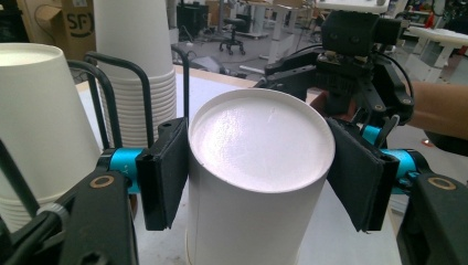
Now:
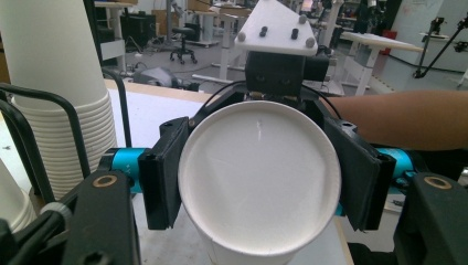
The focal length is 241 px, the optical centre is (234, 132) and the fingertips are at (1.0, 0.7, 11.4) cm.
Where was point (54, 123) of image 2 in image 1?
[130, 91]
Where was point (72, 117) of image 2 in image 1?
[145, 86]
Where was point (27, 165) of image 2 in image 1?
[103, 128]
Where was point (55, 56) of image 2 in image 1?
[135, 28]
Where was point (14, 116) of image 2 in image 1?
[102, 79]
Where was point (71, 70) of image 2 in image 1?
[147, 42]
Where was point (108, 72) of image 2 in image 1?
[175, 49]
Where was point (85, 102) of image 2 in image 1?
[155, 74]
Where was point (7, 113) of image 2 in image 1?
[96, 75]
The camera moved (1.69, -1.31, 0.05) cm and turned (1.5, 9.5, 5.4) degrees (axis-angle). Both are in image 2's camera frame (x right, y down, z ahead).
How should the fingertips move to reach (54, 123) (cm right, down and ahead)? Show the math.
Same point in image 1: (130, 91)
Lens distortion: small, but there's too little parallax to triangulate reliably
Depth by eye ≈ 19.6 cm
Right of the camera ≈ -14.8 cm
Down from the camera ≈ -0.8 cm
From the fingertips = (right, down, depth) − fingertips = (-14.8, -0.8, 19.6) − (1.0, 0.7, 11.4) = (-15.8, -1.5, 8.2) cm
Between the fingers? no
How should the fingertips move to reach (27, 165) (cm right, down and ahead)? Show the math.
Same point in image 1: (103, 128)
Lens distortion: small, but there's too little parallax to triangulate reliably
Depth by eye ≈ 22.0 cm
Right of the camera ≈ -19.2 cm
Down from the camera ≈ 3.0 cm
From the fingertips = (right, down, depth) − fingertips = (-19.2, 3.0, 22.0) − (1.0, 0.7, 11.4) = (-20.2, 2.3, 10.6) cm
Between the fingers? no
